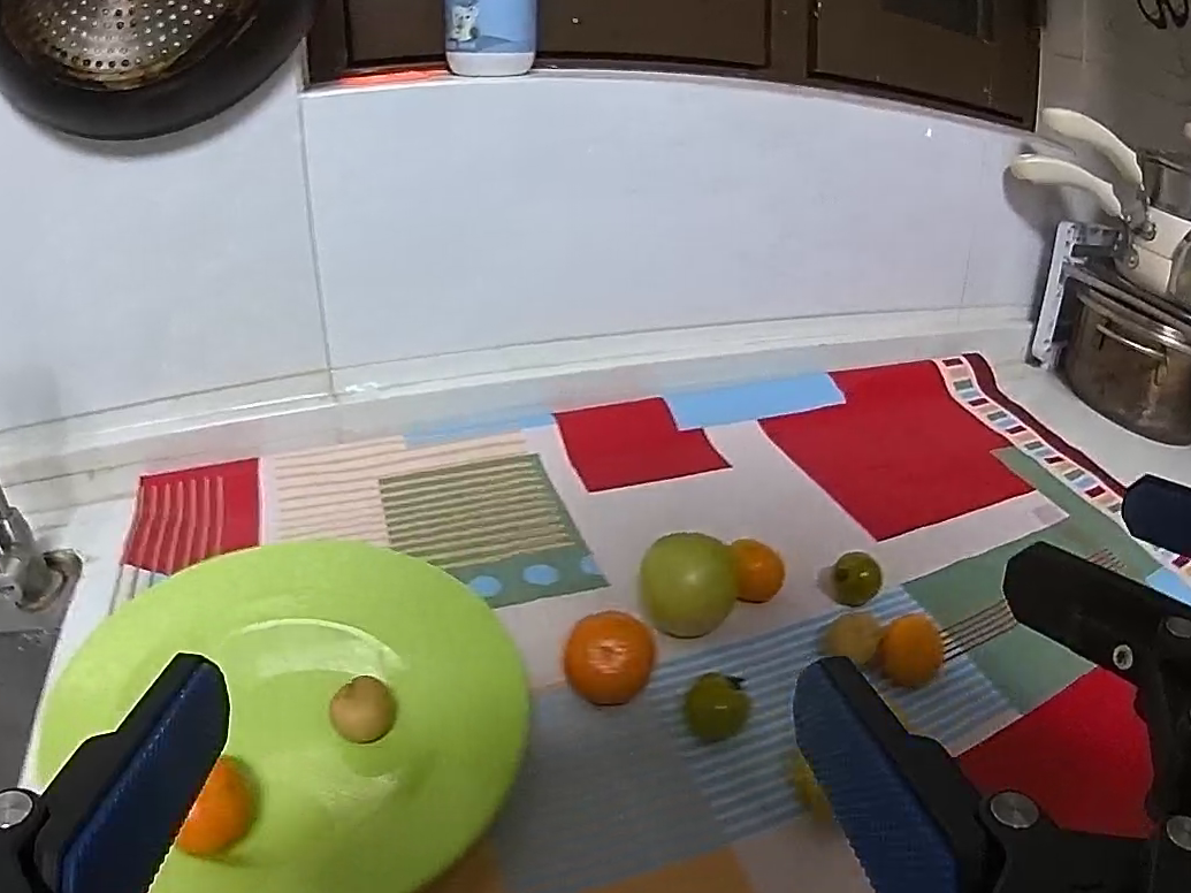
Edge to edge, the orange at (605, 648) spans 3.9 centimetres.
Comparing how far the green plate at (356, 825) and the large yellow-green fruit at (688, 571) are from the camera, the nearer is the green plate.
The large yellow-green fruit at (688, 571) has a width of 4.6 centimetres.
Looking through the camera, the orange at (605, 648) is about 28.9 centimetres away.
